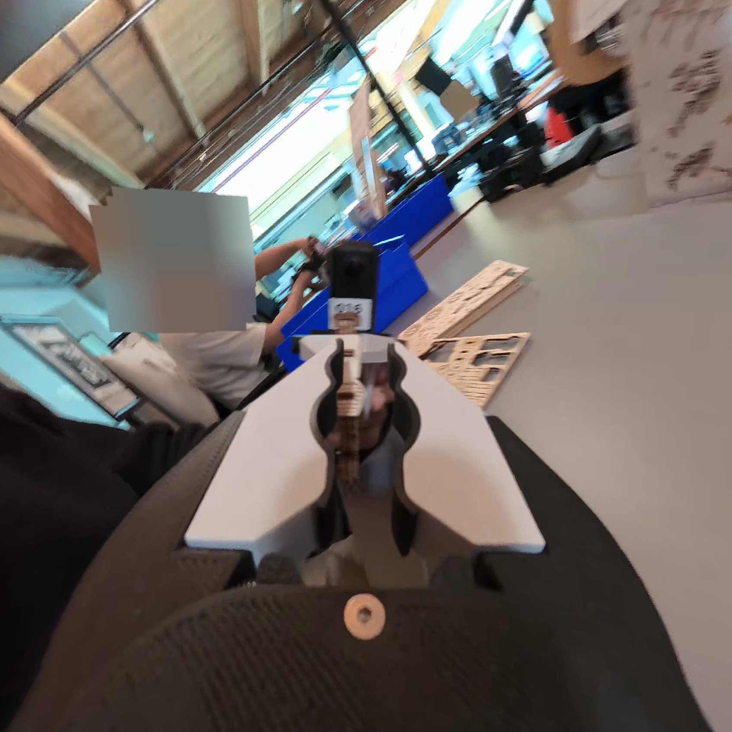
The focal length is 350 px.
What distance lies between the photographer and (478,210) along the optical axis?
2.729ft

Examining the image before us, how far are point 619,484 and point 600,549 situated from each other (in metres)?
0.138

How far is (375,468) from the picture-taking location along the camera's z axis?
1.043 feet

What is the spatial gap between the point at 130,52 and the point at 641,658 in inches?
207.85

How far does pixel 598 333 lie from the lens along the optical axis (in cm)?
25.9

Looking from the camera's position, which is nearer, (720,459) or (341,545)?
(720,459)

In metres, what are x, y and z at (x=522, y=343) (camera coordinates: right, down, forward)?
(0.135, -0.019, 0.303)

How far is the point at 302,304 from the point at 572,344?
103.9 cm

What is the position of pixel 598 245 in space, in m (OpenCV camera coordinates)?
(0.233, -0.120, 0.354)

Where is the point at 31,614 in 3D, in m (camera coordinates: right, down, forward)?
(-0.198, 0.148, 0.203)

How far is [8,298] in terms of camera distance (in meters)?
3.948

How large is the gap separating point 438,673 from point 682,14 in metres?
0.422

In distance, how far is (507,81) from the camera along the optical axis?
7.509 feet

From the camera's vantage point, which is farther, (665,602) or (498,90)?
(498,90)

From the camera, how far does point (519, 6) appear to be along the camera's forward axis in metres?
1.707

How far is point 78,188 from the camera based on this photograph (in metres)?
1.780

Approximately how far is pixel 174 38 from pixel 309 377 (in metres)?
5.435

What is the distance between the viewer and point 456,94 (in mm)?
2430

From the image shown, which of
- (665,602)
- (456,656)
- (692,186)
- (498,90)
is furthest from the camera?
(498,90)

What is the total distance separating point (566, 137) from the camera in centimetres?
235.9

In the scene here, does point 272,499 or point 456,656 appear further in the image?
point 272,499

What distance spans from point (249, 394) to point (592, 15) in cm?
109.1

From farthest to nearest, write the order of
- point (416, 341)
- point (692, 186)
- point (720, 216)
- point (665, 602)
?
point (416, 341) → point (692, 186) → point (720, 216) → point (665, 602)
